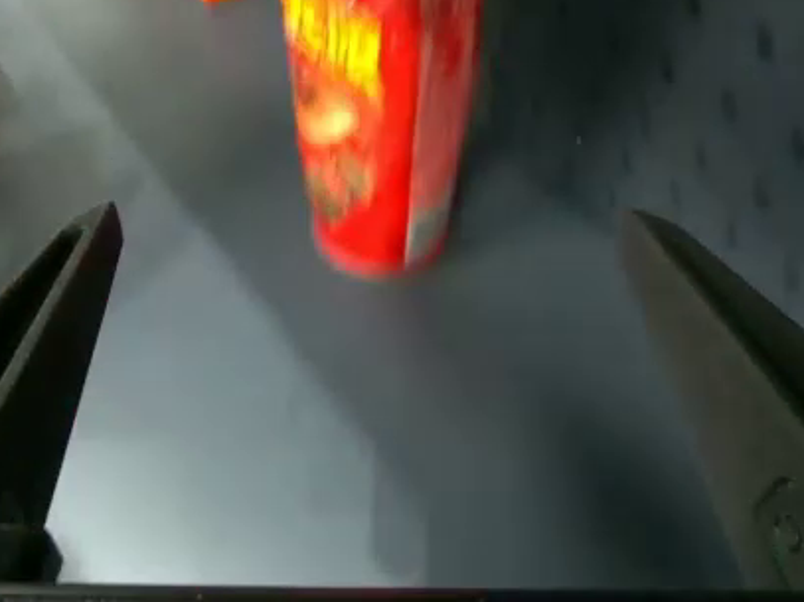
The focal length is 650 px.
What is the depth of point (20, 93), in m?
0.42
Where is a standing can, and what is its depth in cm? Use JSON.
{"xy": [378, 70], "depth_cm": 21.9}
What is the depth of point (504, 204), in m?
0.33
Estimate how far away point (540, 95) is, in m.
0.30
